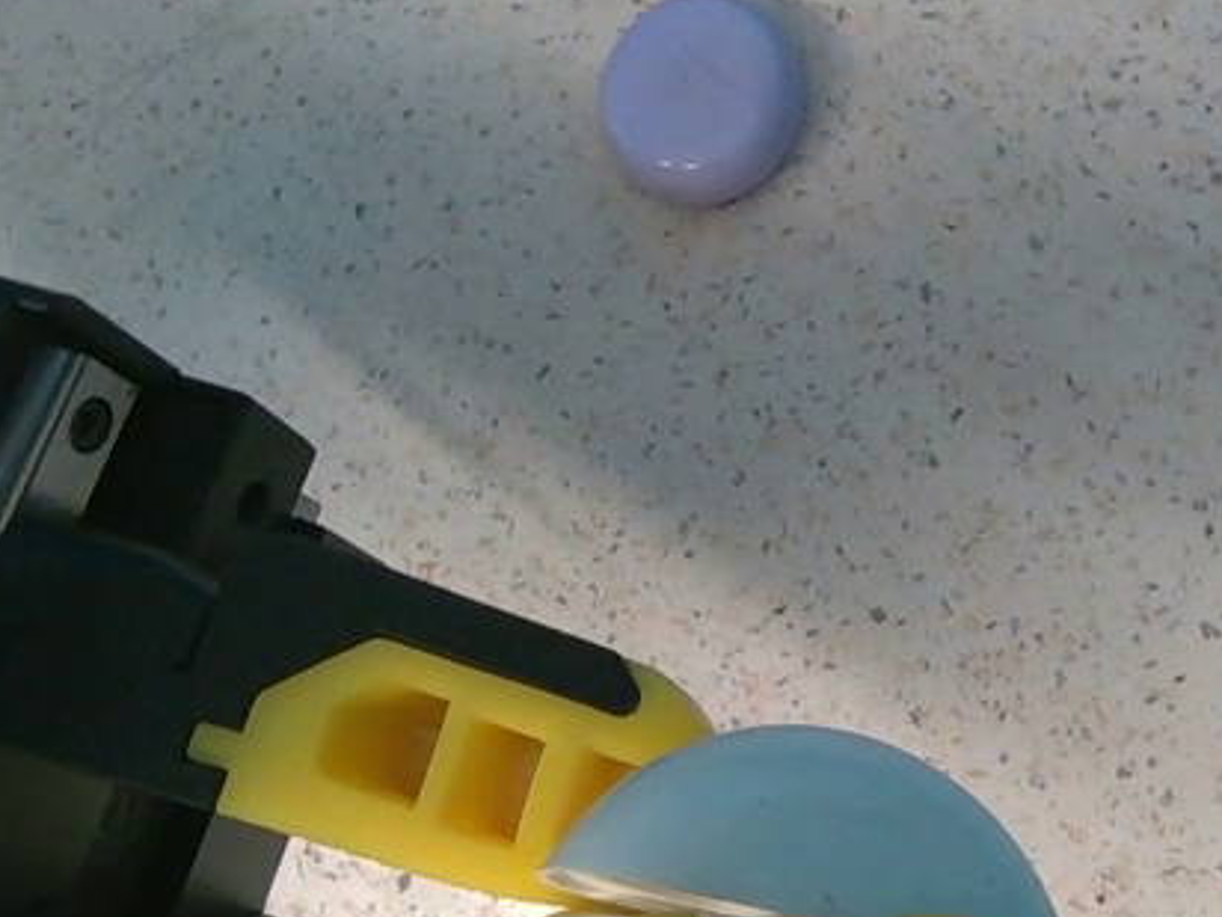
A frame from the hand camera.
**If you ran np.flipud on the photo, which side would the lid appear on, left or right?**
Right

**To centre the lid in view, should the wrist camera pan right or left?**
Right

